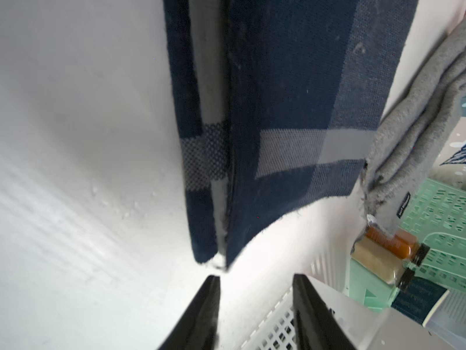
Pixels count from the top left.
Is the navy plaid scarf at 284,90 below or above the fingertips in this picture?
The navy plaid scarf at 284,90 appears above the fingertips in the picture.
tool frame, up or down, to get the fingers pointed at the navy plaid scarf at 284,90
Shift up.
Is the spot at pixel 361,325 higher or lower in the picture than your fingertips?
The spot at pixel 361,325 is lower in the picture.
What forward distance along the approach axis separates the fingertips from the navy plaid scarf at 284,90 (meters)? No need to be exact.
That'd be 0.06 meters.
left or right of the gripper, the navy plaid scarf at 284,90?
Right, judging by the image.
